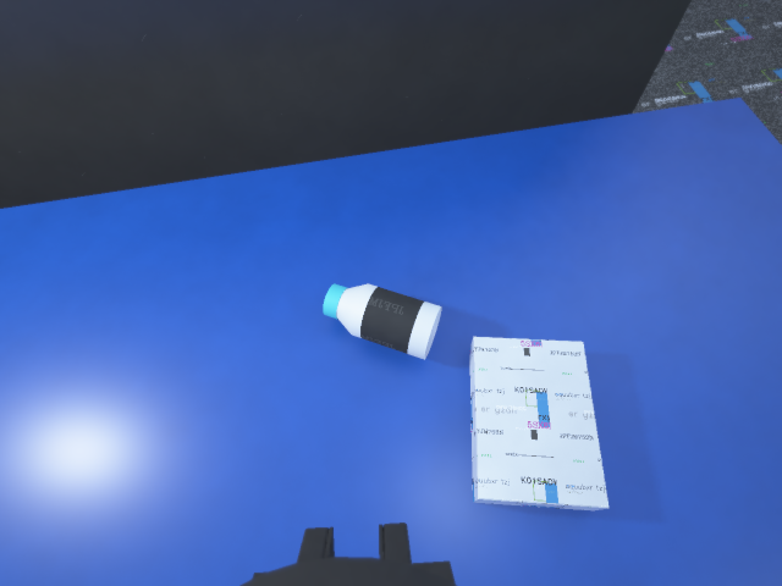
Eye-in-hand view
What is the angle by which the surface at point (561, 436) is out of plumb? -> Around 90 deg
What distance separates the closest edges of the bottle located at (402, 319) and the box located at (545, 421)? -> Around 34 millimeters
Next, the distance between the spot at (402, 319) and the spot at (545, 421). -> Around 136 millimeters
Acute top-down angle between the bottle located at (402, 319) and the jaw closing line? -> Around 24 deg
